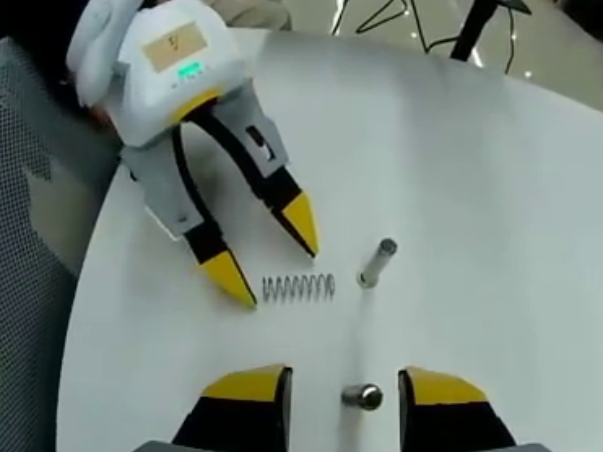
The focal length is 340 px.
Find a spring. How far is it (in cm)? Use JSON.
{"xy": [294, 286], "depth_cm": 25.1}
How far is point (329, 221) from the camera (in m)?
0.282
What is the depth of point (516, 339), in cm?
25.4
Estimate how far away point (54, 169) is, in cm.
22.1
